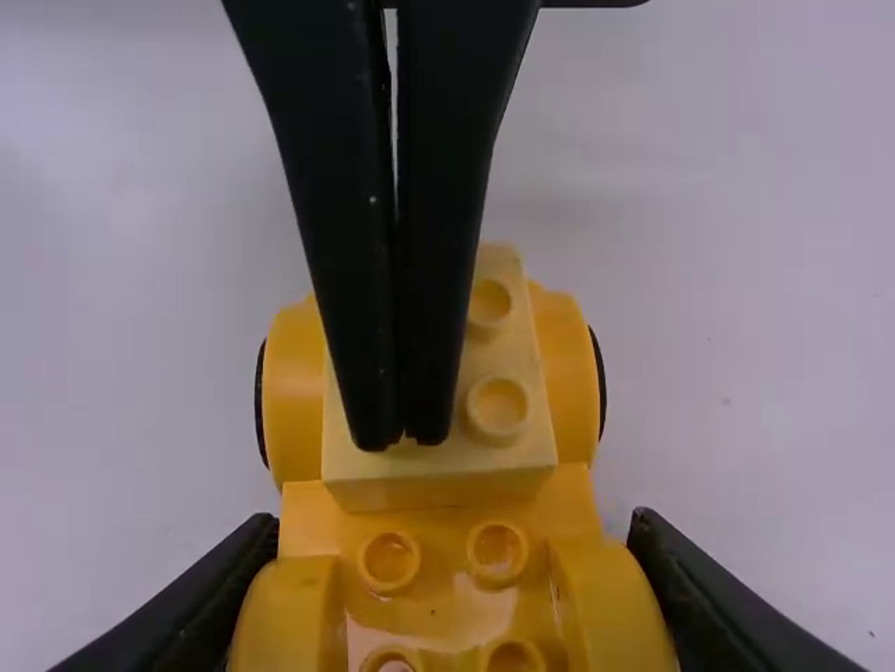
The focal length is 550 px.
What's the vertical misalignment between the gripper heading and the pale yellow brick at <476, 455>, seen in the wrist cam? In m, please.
Up: 0.025 meters.
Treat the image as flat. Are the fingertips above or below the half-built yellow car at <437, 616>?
Above.
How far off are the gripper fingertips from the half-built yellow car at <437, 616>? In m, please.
About 0.017 meters.
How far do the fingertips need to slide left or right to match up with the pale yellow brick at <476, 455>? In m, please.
Right: 0.003 meters.
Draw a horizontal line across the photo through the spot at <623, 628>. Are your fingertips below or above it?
Above.
